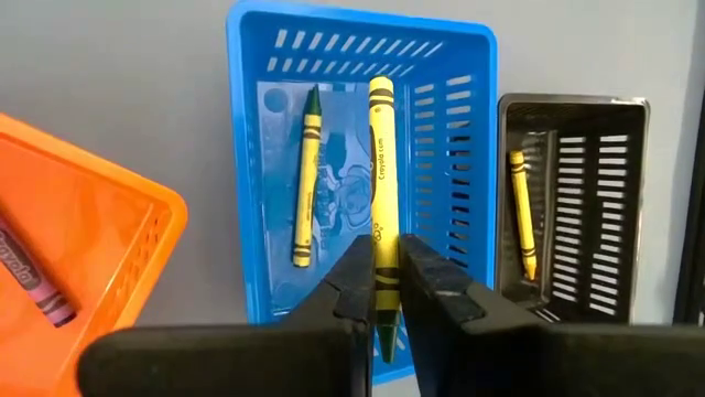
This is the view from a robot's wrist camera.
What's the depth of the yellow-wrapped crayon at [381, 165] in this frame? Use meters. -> 0.110
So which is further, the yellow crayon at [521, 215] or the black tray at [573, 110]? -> yellow crayon
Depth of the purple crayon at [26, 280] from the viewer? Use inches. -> 5.7
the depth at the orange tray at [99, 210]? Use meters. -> 0.157
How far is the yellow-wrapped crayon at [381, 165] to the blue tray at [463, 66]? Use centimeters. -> 8.9
